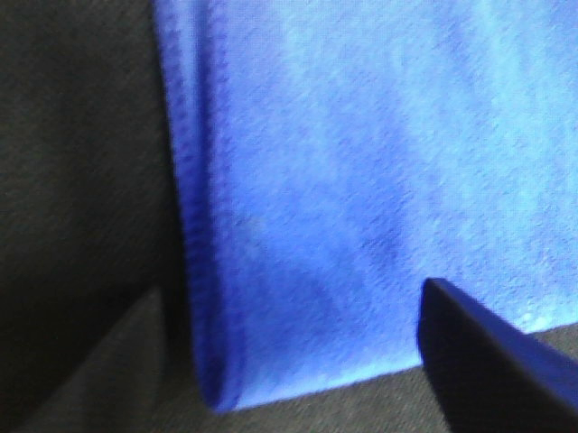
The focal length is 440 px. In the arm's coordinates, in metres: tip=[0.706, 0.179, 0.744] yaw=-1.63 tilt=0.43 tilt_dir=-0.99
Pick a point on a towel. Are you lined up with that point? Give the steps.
Towel: at (370, 148)
Going straight down, the gripper lands at: (277, 304)
Error right in the image ~ 0.033 m
Error up in the image ~ 0.045 m
Image right, in the arm's axes = (cos(yaw), sin(yaw)) = (cos(-1.63), sin(-1.63)) = (-0.059, -0.998)
Image up, in the arm's axes = (-sin(yaw), cos(yaw)) = (0.998, -0.059)
Move = error right * image right + error up * image up = 0.033 * (-0.059, -0.998) + 0.045 * (0.998, -0.059) = (0.043, -0.036) m
Target = tip + move = (0.706, 0.179) + (0.043, -0.036) = (0.749, 0.143) m
Distance to move = sqrt(0.043**2 + (-0.036)**2) = 0.056 m
Lined up (within 0.02 m)? 0.056 >= 0.02, so no
